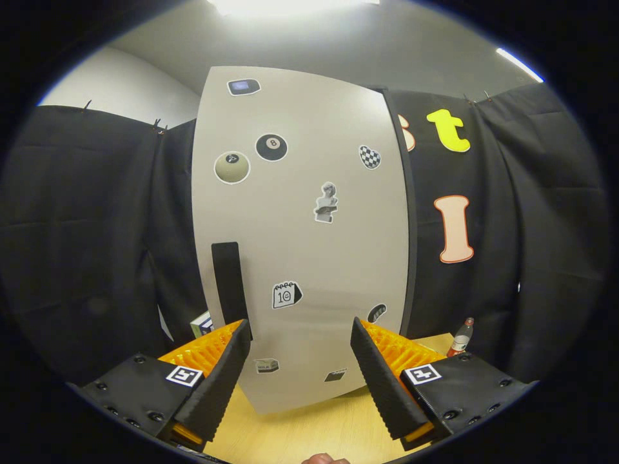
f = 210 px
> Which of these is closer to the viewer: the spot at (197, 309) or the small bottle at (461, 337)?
Should be the small bottle at (461, 337).
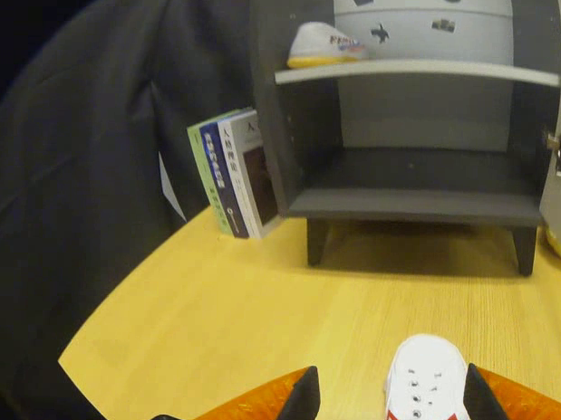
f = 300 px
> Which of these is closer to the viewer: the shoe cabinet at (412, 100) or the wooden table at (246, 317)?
Should be the wooden table.
